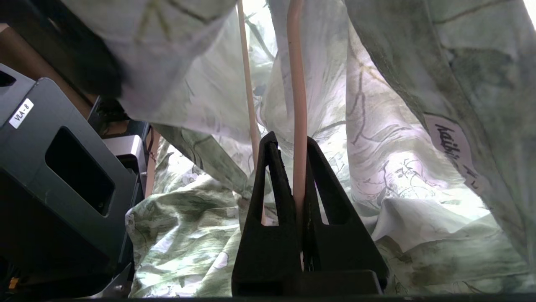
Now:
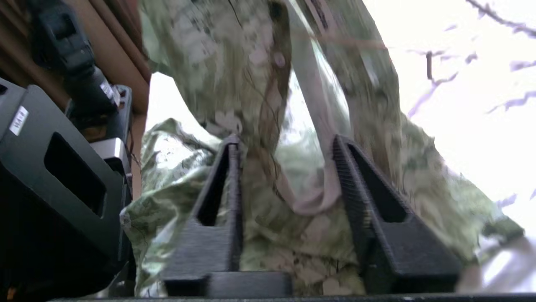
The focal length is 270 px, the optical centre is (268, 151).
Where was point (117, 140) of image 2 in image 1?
[136, 137]
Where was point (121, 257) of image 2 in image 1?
[122, 259]
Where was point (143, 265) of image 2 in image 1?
[137, 273]
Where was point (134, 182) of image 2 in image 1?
[148, 181]
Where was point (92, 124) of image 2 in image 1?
[117, 118]
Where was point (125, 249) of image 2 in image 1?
[128, 250]
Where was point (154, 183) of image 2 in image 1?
[164, 185]
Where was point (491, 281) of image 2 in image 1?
out of view
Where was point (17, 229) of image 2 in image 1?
[14, 223]
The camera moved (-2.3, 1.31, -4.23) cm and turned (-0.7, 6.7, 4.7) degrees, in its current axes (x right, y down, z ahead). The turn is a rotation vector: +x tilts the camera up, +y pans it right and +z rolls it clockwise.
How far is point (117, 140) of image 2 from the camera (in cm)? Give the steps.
In image 1: (136, 137)
Lens distortion: small
With the camera's turn undone = (136, 137) rotated by (0.7, -6.7, -4.7) degrees = (93, 146)
Parallax in x = 93 - 117 = -24 px
Pixels from centre = 93 - 268 = -175 px
Depth = (focal length · move right - pixels from centre · move ahead) / parallax = (270 · (-2.3) - (-175) · (-4.23)) / (-24) = (-621 - 740.25) / (-24) = -1361.25 / (-24) = 56.7 cm
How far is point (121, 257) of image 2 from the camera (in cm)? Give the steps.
In image 1: (122, 259)
Lens distortion: small
With the camera's turn undone = (122, 259) rotated by (0.7, -6.7, -4.7) degrees = (89, 277)
Parallax in x = 89 - 121 = -32 px
Pixels from centre = 89 - 268 = -179 px
Depth = (focal length · move right - pixels from centre · move ahead) / parallax = (270 · (-2.3) - (-179) · (-4.23)) / (-32) = (-621 - 757.17) / (-32) = -1378.17 / (-32) = 43.1 cm
